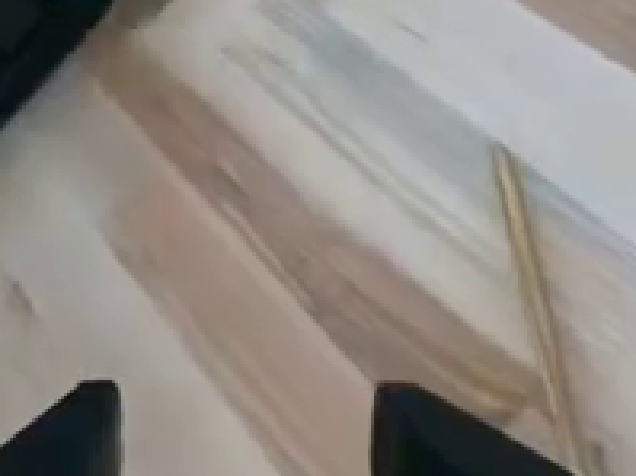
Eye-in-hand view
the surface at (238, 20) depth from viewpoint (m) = 0.458
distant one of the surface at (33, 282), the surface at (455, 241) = surface at (33, 282)
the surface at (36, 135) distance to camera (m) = 0.490
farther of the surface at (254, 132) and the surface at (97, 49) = surface at (97, 49)
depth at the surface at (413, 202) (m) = 0.375
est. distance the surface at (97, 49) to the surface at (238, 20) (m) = 0.080
